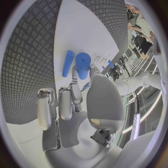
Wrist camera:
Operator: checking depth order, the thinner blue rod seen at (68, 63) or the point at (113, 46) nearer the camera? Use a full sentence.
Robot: Checking the thinner blue rod seen at (68, 63) against the point at (113, 46), the one with less depth is the thinner blue rod seen at (68, 63).
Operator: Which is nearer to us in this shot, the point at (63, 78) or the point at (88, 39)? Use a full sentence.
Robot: Of the point at (63, 78) and the point at (88, 39), the lower depth value goes to the point at (88, 39).
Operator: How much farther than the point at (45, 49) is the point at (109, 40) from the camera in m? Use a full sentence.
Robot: Subtracting the depth of the point at (45, 49) from that of the point at (109, 40) gives 0.060 meters.
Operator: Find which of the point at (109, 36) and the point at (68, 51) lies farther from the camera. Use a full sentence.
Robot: Of the point at (109, 36) and the point at (68, 51), the more remote from the camera is the point at (109, 36).
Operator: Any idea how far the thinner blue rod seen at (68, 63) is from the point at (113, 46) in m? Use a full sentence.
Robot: In the real scene, the thinner blue rod seen at (68, 63) and the point at (113, 46) are separated by 0.214 meters, point to point.
